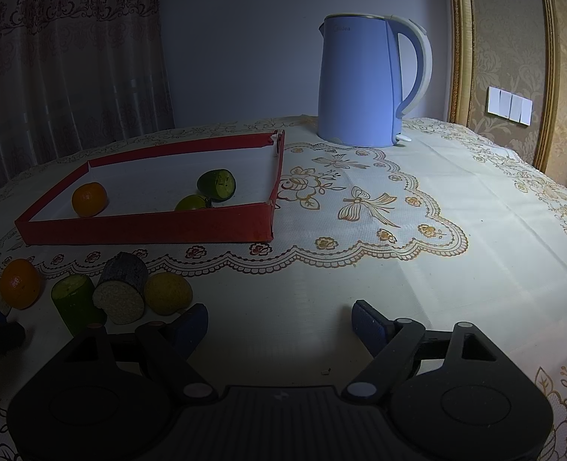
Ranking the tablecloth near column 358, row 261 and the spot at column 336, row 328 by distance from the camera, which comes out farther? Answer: the tablecloth near column 358, row 261
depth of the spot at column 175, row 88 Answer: approx. 1.135 m
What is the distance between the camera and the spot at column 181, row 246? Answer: approx. 0.219 m
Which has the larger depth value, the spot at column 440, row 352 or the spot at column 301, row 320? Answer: the spot at column 301, row 320
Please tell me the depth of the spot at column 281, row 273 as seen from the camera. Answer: approx. 0.190 m
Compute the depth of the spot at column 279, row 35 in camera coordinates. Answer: approx. 0.873 m
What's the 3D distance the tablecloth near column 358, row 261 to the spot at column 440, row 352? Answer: approx. 0.119 m
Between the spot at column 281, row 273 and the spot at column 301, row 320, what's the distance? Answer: approx. 0.043 m
